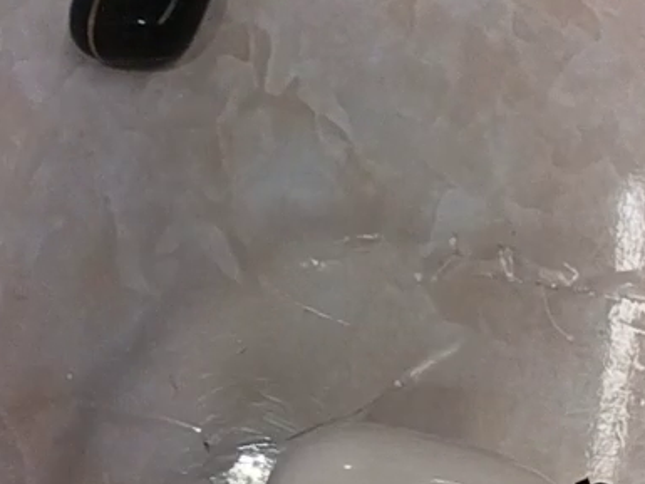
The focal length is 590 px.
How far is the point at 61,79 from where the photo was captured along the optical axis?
0.598 ft

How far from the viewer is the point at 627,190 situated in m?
0.15

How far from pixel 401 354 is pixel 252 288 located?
0.04 m

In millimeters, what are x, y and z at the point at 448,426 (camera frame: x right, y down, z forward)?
(31, 46, 141)

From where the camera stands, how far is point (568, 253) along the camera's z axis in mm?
149

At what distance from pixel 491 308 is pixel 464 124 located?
0.173ft

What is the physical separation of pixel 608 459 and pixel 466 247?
69mm

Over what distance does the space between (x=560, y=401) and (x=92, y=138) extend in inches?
6.10

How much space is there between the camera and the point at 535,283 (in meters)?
0.15

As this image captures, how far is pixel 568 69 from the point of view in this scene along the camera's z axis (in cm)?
16.3

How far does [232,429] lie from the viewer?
0.15 meters

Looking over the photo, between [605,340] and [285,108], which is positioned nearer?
[605,340]

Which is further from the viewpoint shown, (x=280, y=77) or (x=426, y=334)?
(x=280, y=77)

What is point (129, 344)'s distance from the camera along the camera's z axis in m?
0.16

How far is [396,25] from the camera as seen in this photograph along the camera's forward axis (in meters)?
0.17

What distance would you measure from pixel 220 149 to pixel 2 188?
7.6 cm

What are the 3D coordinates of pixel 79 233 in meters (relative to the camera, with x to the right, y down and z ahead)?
(-0.072, -0.002, 0.166)

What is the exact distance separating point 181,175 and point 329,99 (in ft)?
0.16

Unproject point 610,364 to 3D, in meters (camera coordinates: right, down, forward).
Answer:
(0.075, 0.033, 0.140)

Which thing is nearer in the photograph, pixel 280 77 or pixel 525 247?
pixel 525 247

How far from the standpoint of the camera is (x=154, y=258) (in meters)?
0.16
